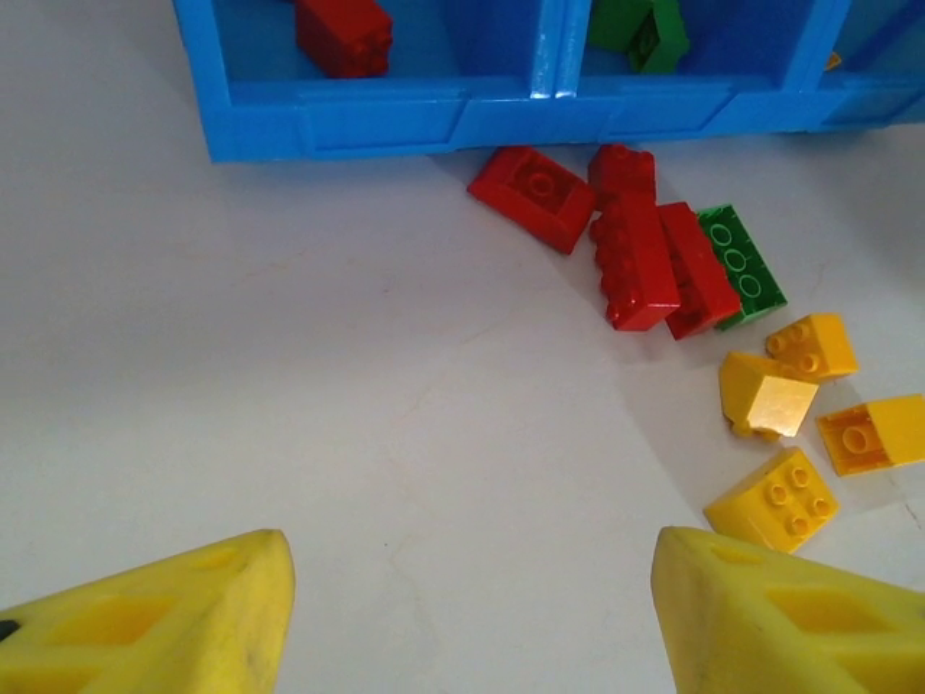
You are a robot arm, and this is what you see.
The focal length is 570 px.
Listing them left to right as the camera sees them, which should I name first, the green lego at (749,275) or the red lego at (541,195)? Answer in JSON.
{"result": "the red lego"}
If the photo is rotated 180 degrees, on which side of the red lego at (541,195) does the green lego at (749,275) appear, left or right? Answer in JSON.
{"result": "left"}
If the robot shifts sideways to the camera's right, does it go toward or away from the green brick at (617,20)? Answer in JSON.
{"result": "toward"}
